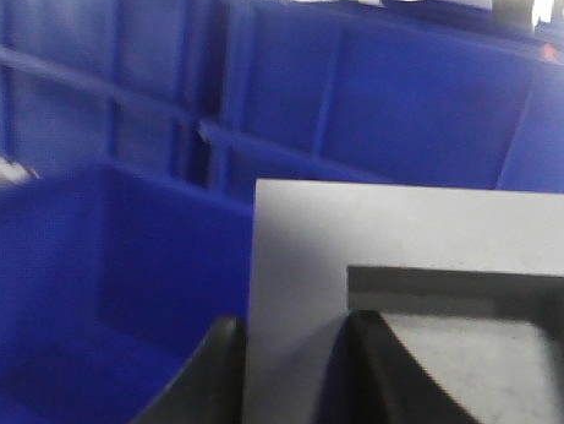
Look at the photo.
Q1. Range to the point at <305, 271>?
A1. It's roughly 12.1 cm from the lens.

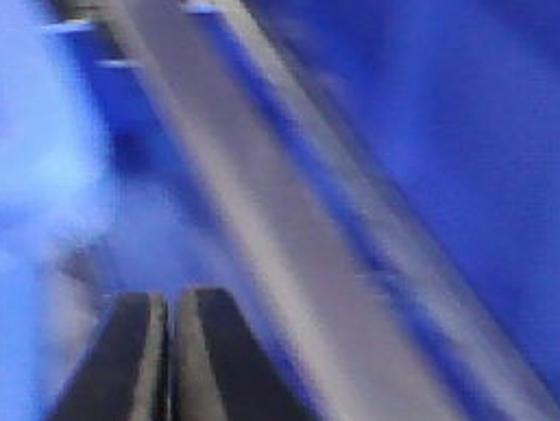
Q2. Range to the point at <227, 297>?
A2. It's roughly 11.3 cm from the lens.

